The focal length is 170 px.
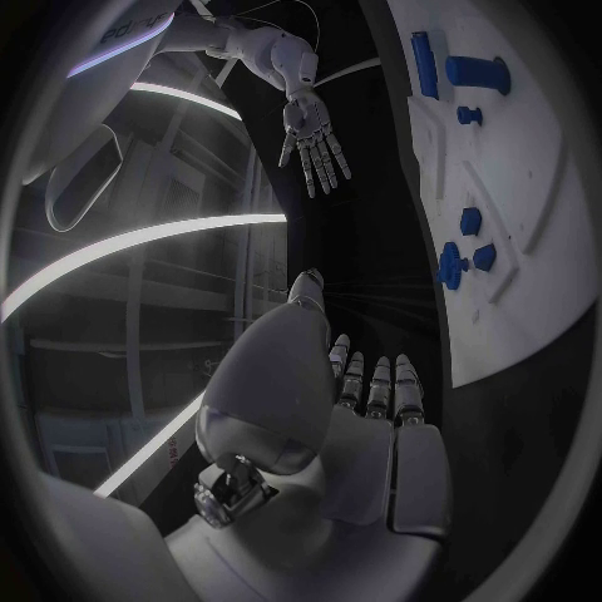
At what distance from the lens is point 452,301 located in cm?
20.8

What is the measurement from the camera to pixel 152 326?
151.1 cm

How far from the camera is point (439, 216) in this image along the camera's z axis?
0.223 meters

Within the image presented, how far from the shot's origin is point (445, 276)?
19.7 centimetres

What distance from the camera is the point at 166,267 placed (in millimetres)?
1695

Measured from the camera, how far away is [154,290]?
1.459 meters

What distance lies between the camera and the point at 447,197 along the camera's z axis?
0.179 metres

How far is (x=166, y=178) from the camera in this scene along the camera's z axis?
61.33 inches
